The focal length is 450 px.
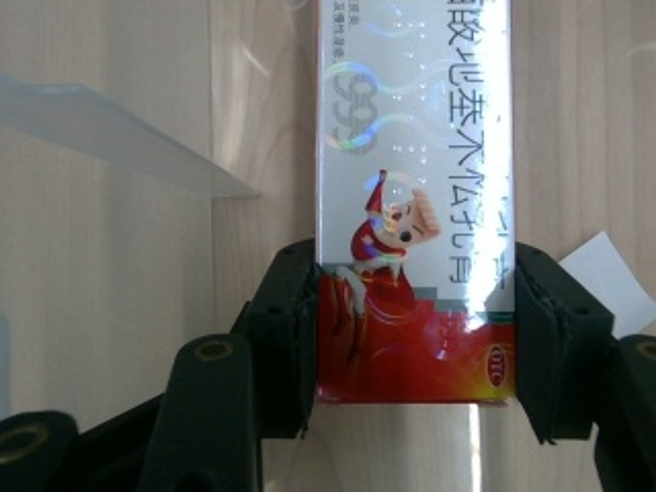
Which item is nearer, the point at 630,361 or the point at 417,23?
the point at 630,361

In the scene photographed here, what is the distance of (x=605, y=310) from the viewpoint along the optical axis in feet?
0.230

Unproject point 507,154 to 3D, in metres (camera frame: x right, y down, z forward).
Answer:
(0.038, -0.019, 0.090)

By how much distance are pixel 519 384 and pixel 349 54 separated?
77 mm

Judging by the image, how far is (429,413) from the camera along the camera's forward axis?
14.0 centimetres

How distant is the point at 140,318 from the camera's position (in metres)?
0.148

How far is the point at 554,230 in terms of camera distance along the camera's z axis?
136mm

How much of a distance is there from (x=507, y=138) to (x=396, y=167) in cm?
2.4

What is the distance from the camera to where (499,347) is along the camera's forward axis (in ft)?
0.288

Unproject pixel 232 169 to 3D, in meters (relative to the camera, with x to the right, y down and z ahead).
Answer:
(-0.030, -0.025, 0.146)

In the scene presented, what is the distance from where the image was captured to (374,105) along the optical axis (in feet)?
0.307

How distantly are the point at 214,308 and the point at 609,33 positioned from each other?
0.511 ft

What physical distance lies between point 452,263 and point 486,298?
0.033 ft

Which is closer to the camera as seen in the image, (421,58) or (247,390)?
(247,390)

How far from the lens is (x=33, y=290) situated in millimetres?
151

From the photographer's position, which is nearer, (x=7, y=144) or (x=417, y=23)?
(x=417, y=23)

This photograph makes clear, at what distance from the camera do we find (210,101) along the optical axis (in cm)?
14.6

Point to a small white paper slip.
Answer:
(613,279)
